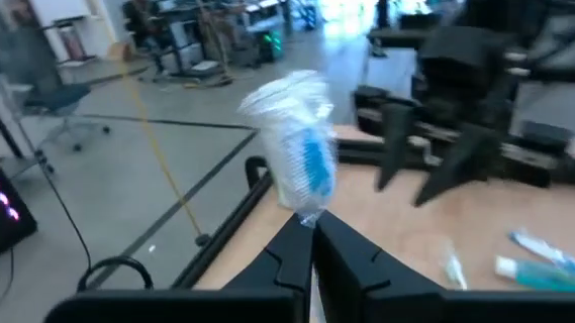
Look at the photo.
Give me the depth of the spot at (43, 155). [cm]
290.4 centimetres
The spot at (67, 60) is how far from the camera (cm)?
534.6 centimetres
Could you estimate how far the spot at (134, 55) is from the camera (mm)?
5165 millimetres
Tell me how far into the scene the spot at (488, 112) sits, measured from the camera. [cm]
26.5 centimetres
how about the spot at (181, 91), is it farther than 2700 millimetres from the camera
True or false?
true
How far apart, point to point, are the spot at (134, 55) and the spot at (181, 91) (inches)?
61.5 inches
